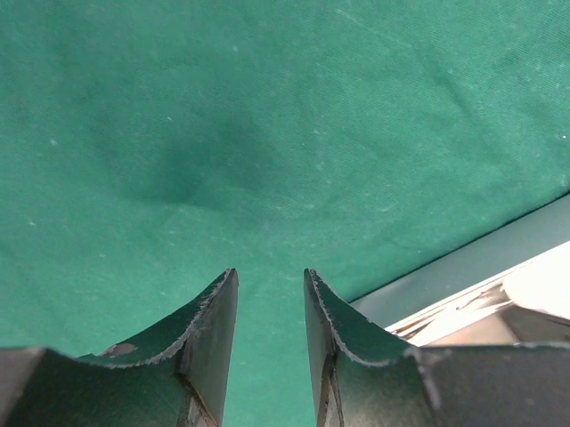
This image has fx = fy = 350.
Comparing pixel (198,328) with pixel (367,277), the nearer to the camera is pixel (198,328).
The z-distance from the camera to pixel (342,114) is 15.5 cm.
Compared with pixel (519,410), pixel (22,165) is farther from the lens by 11.4 cm.
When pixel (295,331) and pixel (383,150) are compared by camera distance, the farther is pixel (295,331).
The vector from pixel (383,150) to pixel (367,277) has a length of 8.6 cm.
